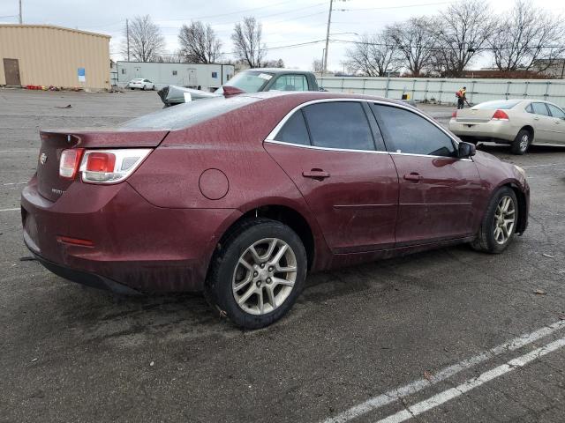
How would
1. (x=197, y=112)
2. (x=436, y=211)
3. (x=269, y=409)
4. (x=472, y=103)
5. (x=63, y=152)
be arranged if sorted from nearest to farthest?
1. (x=269, y=409)
2. (x=63, y=152)
3. (x=197, y=112)
4. (x=436, y=211)
5. (x=472, y=103)

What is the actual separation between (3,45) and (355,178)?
4091 cm

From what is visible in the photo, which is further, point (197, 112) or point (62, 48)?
point (62, 48)

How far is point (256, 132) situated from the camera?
10.3 ft

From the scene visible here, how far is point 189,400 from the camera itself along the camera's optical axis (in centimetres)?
244

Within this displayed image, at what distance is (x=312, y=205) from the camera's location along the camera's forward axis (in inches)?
128

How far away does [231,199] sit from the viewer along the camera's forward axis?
2.87m

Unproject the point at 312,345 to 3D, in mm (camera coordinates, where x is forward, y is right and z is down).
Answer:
(3008, 189, 862)

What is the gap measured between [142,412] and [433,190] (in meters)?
2.91

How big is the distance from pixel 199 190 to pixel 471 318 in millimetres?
2205

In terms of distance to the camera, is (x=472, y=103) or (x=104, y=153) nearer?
(x=104, y=153)

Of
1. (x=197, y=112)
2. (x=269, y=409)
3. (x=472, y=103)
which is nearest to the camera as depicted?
(x=269, y=409)

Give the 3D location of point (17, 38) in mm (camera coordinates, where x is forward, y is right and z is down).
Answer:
(36000, -20338, -13299)

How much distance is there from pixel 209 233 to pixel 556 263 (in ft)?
12.3

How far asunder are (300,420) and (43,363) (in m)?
1.52

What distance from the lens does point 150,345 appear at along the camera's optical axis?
2.93 meters

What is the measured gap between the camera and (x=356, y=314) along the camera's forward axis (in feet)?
11.3

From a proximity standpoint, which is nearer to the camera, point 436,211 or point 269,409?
point 269,409

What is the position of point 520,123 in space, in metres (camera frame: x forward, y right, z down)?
(12.62, 6.39, -2.36)

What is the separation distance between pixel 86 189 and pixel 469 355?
8.32ft

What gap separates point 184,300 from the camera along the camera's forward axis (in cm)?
355

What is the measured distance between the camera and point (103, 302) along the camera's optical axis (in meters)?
3.46

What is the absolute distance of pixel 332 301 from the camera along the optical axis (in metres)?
3.65
